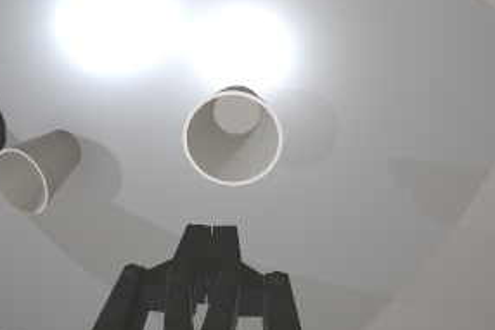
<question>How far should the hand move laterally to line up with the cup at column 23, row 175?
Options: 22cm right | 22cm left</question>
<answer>22cm left</answer>
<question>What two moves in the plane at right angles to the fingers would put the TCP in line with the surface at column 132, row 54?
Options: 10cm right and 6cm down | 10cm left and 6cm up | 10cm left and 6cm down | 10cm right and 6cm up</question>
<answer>10cm left and 6cm up</answer>
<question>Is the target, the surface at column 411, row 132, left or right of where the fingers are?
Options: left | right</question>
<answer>right</answer>
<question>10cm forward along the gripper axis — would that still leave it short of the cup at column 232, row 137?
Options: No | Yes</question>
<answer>Yes</answer>
